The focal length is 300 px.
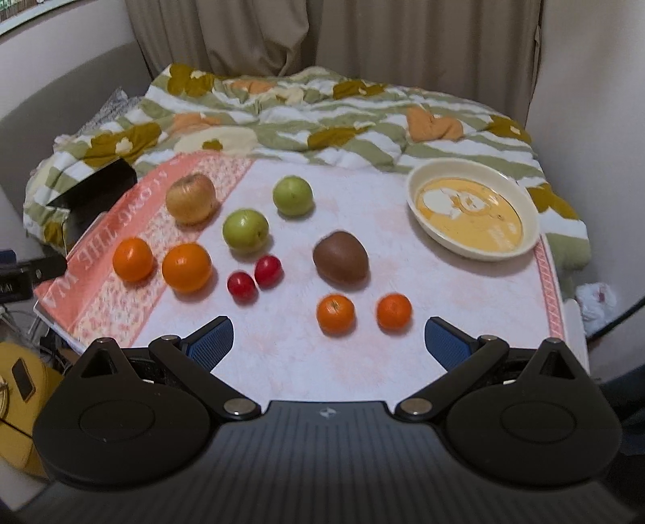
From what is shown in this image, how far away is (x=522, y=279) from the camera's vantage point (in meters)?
0.314

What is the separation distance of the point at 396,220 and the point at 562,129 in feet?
3.268

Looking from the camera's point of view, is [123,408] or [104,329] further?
[104,329]

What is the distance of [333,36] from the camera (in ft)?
3.928

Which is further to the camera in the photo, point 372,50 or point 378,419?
point 372,50

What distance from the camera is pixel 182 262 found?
29.4 cm

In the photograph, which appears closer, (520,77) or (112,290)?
(112,290)

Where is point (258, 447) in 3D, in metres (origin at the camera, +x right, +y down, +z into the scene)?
(-0.012, 0.036, 0.044)

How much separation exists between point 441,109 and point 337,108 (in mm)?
418

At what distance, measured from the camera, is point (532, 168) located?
756 mm

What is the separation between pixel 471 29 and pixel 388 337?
145.2 cm

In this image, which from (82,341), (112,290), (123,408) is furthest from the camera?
(112,290)

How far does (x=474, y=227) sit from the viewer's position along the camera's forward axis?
36.8 centimetres

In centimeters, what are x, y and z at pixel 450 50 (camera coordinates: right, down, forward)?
(59.4, -94.0, 112.1)

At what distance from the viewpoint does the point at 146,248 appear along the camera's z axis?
1.075 feet

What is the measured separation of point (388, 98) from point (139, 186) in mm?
990

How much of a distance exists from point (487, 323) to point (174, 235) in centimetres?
40.7

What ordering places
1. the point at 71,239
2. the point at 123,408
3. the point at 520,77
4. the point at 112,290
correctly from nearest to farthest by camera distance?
the point at 123,408
the point at 112,290
the point at 71,239
the point at 520,77

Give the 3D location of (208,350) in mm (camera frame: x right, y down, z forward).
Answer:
(-44, 39, 103)

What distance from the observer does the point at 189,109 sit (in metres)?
1.003

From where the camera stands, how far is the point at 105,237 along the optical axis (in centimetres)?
36.3

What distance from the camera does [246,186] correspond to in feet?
1.463

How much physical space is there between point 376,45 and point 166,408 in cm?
156.6
